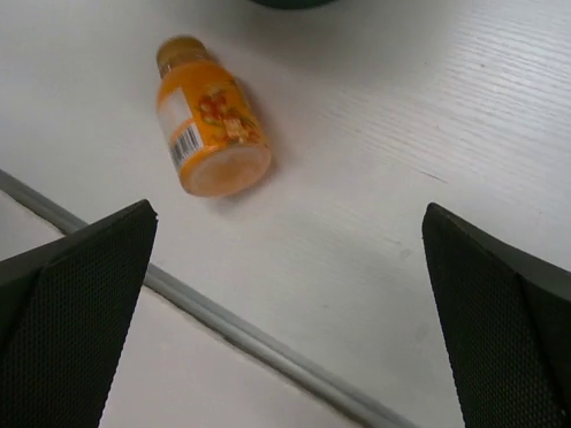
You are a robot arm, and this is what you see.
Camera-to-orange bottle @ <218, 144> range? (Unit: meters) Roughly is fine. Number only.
0.28
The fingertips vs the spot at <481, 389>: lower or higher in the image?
higher
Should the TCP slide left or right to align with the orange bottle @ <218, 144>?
left
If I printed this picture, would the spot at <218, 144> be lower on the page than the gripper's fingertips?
no
